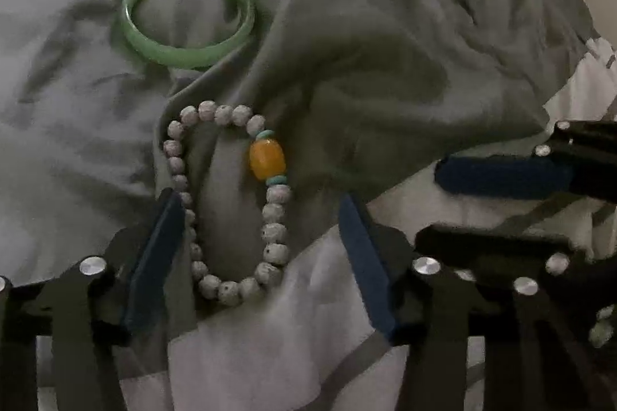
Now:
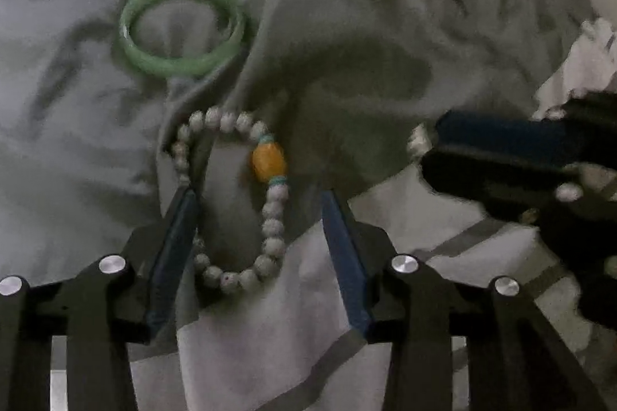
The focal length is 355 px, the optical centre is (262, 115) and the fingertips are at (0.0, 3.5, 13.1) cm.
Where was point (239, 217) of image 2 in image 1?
[241, 221]
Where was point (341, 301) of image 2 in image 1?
[360, 306]
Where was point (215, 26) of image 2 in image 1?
[223, 15]
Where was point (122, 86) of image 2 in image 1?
[121, 72]
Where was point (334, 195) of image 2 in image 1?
[352, 198]
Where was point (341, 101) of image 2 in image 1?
[354, 101]
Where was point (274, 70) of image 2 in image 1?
[286, 66]
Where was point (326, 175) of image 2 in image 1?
[336, 177]
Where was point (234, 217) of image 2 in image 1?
[235, 221]
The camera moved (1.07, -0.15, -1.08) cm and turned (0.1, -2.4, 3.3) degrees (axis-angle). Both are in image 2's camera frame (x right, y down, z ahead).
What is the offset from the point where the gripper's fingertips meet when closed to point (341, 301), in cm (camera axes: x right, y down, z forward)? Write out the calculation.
Same point in image 1: (360, 306)
Lens distortion: too large to triangulate
Depth ≈ 12.2 cm
Right of the camera ≈ 3.0 cm
Down from the camera ≈ 7.2 cm
Offset = (right, down, depth) - fingertips = (3.0, 7.2, 12.2) - (0.0, 3.5, 13.1) = (3.0, 3.7, -0.9) cm
Between the fingers? no
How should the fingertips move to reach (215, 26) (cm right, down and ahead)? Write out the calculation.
Same point in image 1: (223, 15)
Lens distortion: small
Corrected for the turn = (223, 15) rotated by (-0.1, 2.4, -3.3) degrees = (232, 18)
Shift in x = 232 - 215 = 17 px
Pixels from centre = 232 - 262 = -30 px
Depth = (focal length · move right - pixels from centre · move ahead) / shift = (355 · 1.07 - (-30) · (-1.08)) / 17 = (379.85 - 32.4) / 17 = 347.45 / 17 = 20.4 cm
Right of the camera ≈ -2.8 cm
Down from the camera ≈ -5.3 cm
Offset = (right, down, depth) - fingertips = (-2.8, -5.3, 20.4) - (0.0, 3.5, 13.1) = (-2.8, -8.8, 7.3) cm
Between the fingers? no
